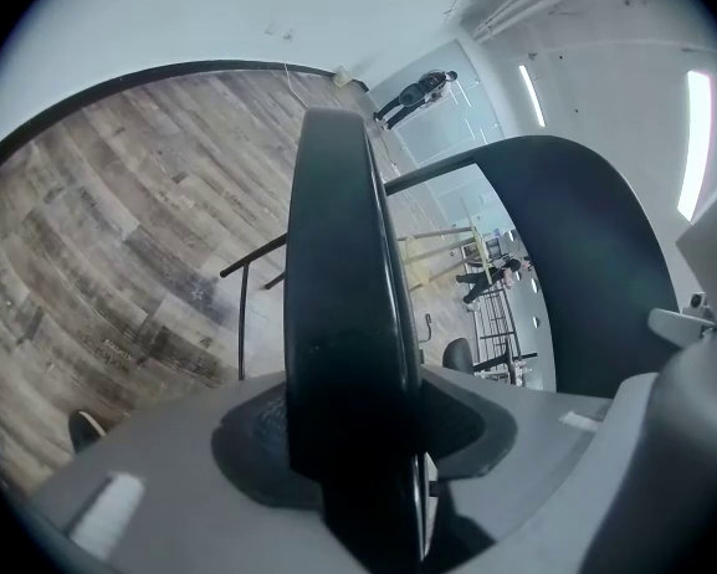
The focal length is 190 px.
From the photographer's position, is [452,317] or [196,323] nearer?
[196,323]

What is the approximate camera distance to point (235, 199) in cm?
62.5

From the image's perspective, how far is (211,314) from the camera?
50.3 cm

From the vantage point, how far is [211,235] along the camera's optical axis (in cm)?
54.0

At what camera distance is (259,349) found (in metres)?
0.596

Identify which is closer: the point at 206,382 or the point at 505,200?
the point at 505,200

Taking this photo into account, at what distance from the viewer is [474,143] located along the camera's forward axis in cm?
294.2

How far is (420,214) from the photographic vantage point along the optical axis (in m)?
2.686

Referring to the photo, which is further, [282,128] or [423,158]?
[423,158]

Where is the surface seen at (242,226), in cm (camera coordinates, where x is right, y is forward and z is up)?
(-44.4, 63.8, 22.5)

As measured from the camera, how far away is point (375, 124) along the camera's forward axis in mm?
2352

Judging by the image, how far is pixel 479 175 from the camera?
3410 mm

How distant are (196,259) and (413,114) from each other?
14.664 ft

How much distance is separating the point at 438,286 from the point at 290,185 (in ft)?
7.106

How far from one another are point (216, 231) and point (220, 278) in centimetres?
17.0

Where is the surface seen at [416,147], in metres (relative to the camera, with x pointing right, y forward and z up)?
(1.255, 3.368, 3.044)

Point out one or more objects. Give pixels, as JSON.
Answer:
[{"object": "backrest", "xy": [587, 260]}]

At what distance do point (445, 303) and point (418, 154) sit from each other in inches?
130.91
